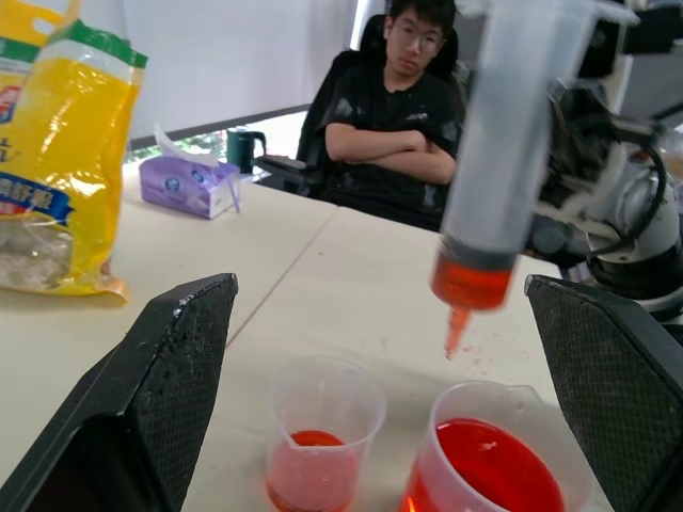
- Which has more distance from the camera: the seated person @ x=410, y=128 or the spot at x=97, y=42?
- the seated person @ x=410, y=128
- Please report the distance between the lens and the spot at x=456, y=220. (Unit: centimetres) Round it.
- roughly 20 centimeters
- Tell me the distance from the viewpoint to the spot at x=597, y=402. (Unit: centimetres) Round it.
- roughly 8 centimeters
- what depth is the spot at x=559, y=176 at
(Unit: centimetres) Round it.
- roughly 22 centimeters
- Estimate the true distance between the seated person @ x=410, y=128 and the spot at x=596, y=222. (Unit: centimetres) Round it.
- roughly 96 centimeters
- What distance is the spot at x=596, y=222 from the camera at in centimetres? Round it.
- roughly 29 centimeters
